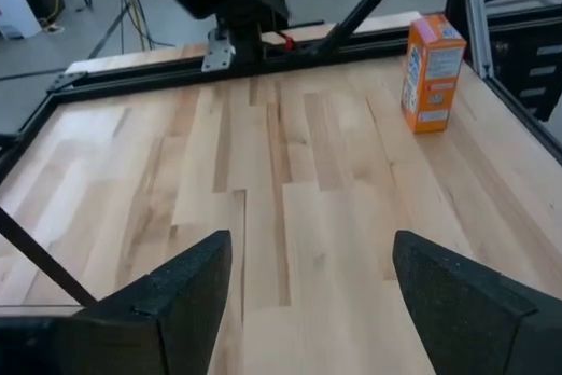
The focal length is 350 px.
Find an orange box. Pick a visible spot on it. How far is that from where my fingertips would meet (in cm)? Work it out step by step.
Where the fingertips would meet: at (314, 245), depth ≈ 11.0 cm
Orange box: at (435, 40), depth ≈ 38.0 cm
Ahead = object depth - fingertip depth = 38.0 - 11.0 = 27.0 cm
Right of the fingertips ≈ 15.9 cm
Down from the fingertips ≈ -17.7 cm
Distance = sqrt(ahead^2 + right^2 + down^2) = sqrt(27.0^2 + 15.9^2 + (-17.7)^2) = 36.0 cm
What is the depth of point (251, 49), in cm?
61.2
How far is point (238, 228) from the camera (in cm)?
38.6
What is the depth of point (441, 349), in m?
0.08
